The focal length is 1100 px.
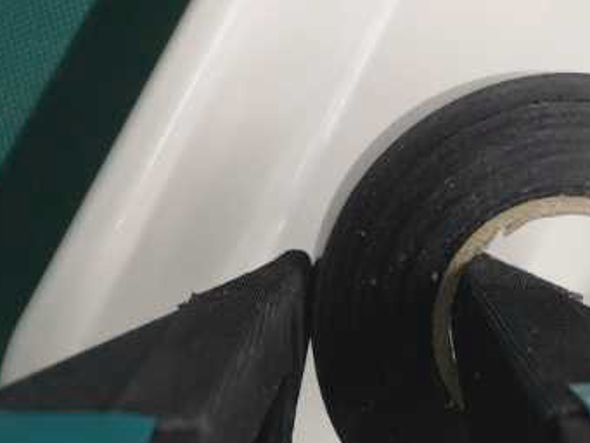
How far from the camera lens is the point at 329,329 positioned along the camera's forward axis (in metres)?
0.141

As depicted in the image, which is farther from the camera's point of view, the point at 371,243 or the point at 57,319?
the point at 57,319

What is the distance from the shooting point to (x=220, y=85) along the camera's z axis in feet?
0.655

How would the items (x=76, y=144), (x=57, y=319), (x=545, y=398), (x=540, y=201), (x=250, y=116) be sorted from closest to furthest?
(x=545, y=398), (x=540, y=201), (x=57, y=319), (x=250, y=116), (x=76, y=144)

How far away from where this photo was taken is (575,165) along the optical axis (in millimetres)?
137

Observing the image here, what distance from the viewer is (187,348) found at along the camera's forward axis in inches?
4.41

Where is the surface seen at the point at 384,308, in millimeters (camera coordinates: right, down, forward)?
(12, 11, 140)

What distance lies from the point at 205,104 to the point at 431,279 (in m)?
0.073

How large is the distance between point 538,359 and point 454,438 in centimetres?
4.4

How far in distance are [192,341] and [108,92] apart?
133 millimetres

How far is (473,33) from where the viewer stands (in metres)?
0.232

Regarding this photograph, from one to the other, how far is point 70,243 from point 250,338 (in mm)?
85

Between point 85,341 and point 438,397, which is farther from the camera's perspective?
point 85,341

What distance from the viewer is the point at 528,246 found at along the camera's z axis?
22.2cm

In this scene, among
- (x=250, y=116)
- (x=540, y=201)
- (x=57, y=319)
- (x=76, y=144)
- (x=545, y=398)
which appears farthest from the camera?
(x=76, y=144)

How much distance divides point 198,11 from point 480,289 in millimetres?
95

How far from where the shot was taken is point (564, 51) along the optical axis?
0.751 ft

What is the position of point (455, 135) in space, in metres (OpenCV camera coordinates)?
(0.020, -0.011, 0.139)

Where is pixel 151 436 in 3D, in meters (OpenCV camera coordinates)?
(-0.011, 0.017, 0.088)

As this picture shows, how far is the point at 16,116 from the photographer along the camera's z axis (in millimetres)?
239

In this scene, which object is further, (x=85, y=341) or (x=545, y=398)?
(x=85, y=341)

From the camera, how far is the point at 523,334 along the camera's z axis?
4.18 inches
